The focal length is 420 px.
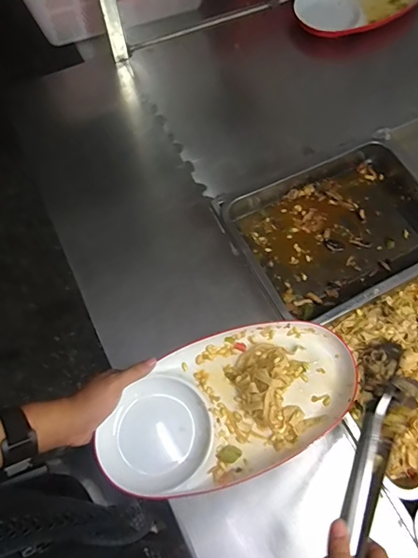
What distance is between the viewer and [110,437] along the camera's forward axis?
0.533 metres

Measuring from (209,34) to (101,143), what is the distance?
0.380 m

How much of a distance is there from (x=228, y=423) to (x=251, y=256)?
0.872 feet

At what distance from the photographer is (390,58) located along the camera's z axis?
0.836m

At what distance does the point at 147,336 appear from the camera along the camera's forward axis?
616mm

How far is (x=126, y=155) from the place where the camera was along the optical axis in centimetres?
75.9

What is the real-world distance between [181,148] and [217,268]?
0.253m

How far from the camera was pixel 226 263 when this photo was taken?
2.199ft

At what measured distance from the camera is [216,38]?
91.3 centimetres

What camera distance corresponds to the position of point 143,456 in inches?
20.86

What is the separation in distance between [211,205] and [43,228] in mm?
1063

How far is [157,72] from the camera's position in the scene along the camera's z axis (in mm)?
910

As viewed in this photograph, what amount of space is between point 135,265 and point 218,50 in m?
0.551

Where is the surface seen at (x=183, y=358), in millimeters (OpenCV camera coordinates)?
(-34, 109, 583)

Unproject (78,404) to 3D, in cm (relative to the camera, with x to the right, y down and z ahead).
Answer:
(-15.3, 14.7, 50.1)

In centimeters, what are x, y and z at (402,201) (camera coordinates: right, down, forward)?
(36.4, -14.6, 76.7)

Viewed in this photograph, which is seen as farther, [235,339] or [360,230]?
[360,230]

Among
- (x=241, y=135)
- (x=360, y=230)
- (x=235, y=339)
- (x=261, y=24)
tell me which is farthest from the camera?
(x=261, y=24)

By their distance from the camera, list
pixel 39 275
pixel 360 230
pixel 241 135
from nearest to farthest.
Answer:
pixel 360 230 < pixel 241 135 < pixel 39 275

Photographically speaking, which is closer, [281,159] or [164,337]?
[164,337]

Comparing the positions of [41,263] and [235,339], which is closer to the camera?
[235,339]

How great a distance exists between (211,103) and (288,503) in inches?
30.16

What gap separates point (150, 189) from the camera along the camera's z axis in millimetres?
737
